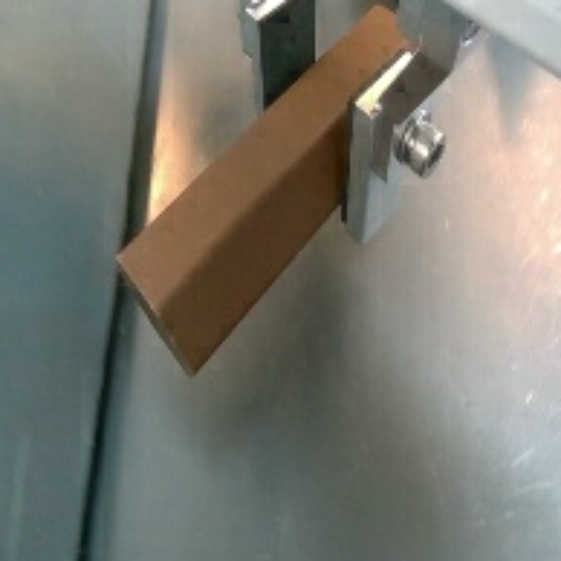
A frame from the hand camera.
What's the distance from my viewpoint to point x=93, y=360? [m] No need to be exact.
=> 0.16
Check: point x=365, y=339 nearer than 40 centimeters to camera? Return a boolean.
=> True
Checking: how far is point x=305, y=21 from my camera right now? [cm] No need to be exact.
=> 13
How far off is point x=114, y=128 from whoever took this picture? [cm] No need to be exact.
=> 20
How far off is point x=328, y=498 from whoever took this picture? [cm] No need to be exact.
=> 14
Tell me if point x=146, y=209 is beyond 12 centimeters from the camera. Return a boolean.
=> True
